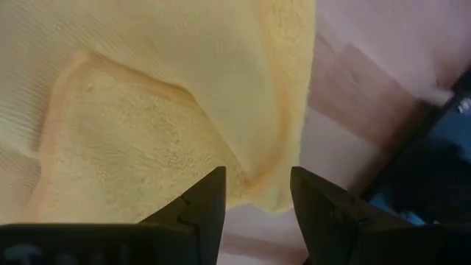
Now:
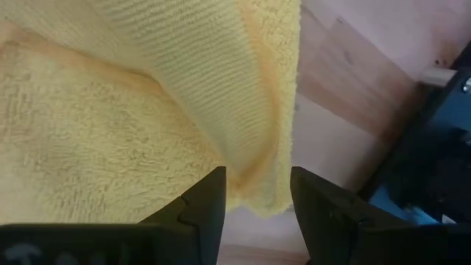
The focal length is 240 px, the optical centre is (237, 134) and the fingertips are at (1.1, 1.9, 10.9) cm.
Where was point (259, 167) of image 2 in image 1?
[269, 168]
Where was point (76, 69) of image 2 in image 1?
[130, 84]
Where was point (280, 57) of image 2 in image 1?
[294, 78]
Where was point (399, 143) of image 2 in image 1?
[398, 154]
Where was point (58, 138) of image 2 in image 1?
[108, 136]
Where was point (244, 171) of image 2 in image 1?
[256, 171]
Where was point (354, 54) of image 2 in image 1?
[361, 74]
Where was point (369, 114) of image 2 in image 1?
[372, 127]
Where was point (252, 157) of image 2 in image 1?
[264, 160]
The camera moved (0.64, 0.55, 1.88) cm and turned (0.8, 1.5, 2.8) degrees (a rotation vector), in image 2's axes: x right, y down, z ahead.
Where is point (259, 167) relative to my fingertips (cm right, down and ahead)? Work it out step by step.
Match in image 1: (269, 168)
Lens distortion: small
Without the rotation = (269, 168) rotated by (-0.8, -1.5, -2.8) degrees = (264, 170)
Disparity in x = 264 - 259 = 5 px, too small to triangulate
Estimated depth ≈ 11.8 cm
Right of the camera = (x - centre x) · depth / focal length = (259 - 237) · 11.8 / 240 = 1.1 cm
Down from the camera = (y - centre y) · depth / focal length = (167 - 134) · 11.8 / 240 = 1.6 cm
Offset = (right, down, depth) - fingertips = (1.1, 1.6, 11.8) - (1.1, 1.9, 10.9) = (0.0, -0.3, 0.9) cm
Would closing now pinch that exact spot? maybe
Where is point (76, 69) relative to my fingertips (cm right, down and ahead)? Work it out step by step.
Match in image 1: (130, 84)
Lens distortion: small
Without the rotation = (130, 84) rotated by (-0.8, -1.5, -2.8) degrees = (120, 92)
Disparity in x = 120 - 76 = 44 px
Pixels from centre = 120 - 237 = -117 px
Depth = (focal length · move right - pixels from centre · move ahead) / disparity = (240 · 0.64 - (-117) · 1.88) / 44 = (153.6 - (-219.96)) / 44 = 373.56 / 44 = 8.5 cm
Right of the camera = (x - centre x) · depth / focal length = (76 - 237) · 8.5 / 240 = -5.7 cm
Down from the camera = (y - centre y) · depth / focal length = (69 - 134) · 8.5 / 240 = -2.3 cm
Offset = (right, down, depth) - fingertips = (-5.7, -2.3, 8.5) - (1.1, 1.9, 10.9) = (-6.8, -4.2, -2.4) cm
Would closing now pinch that exact spot? no
